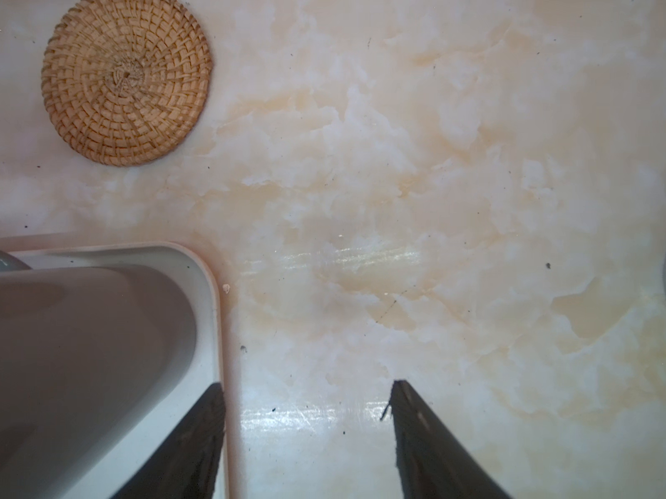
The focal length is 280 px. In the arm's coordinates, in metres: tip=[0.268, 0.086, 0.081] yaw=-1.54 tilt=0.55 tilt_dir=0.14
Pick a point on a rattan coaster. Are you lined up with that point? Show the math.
Rattan coaster: pixel (127, 63)
Going straight down, the gripper lands at: (311, 338)
Gap right in the image ~ -0.114 m
Gap up in the image ~ 0.159 m
Image right, in the arm's axes = (cos(yaw), sin(yaw)) = (cos(-1.54), sin(-1.54)) = (0.031, -1.000)
Image up, in the arm's axes = (-sin(yaw), cos(yaw)) = (1.000, 0.031)
Move = gap right * image right + gap up * image up = -0.114 * (0.031, -1.000) + 0.159 * (1.000, 0.031) = (0.155, 0.119) m
Goal = tip + move = (0.268, 0.086) + (0.155, 0.119) = (0.423, 0.205) m
Distance to move = sqrt(0.155**2 + 0.119**2) = 0.195 m
Lined up (within 0.02 m)? 0.195 >= 0.02, so no
